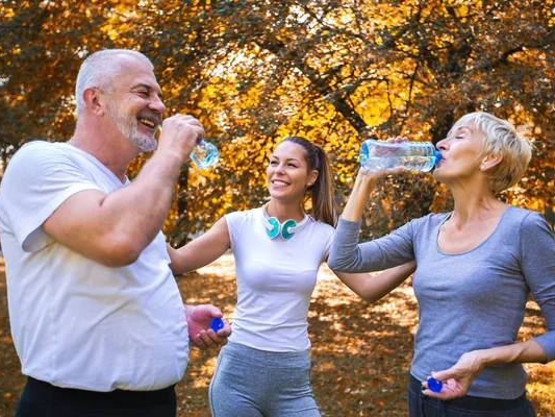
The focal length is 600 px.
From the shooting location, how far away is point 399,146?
10.2ft

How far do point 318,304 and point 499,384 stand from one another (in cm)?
1112

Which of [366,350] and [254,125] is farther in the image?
[366,350]

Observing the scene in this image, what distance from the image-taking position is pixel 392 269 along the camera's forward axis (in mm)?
3045

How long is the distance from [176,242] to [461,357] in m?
6.67

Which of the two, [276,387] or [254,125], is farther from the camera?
[254,125]

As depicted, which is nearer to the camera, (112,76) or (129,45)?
(112,76)

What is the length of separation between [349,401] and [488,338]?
4818 millimetres

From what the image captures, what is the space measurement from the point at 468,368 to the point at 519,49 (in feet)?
21.4

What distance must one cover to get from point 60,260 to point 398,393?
5.92 m

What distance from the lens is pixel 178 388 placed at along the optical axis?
765 centimetres

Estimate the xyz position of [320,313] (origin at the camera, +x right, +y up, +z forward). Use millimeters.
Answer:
(885, -2169, 12437)

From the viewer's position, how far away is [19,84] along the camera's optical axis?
10606 millimetres

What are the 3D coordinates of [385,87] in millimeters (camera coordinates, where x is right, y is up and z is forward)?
(1631, 1826, 9024)

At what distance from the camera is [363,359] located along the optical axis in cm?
882

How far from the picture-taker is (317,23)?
25.9 feet

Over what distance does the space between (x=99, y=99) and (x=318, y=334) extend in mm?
8586

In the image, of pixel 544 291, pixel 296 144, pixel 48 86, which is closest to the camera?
pixel 544 291

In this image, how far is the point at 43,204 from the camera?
194cm

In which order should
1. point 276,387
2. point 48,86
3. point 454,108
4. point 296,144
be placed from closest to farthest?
point 276,387 < point 296,144 < point 454,108 < point 48,86

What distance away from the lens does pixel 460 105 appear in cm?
666

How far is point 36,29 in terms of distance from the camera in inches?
390

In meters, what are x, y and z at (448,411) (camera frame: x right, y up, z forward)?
(0.71, -0.84, 2.49)
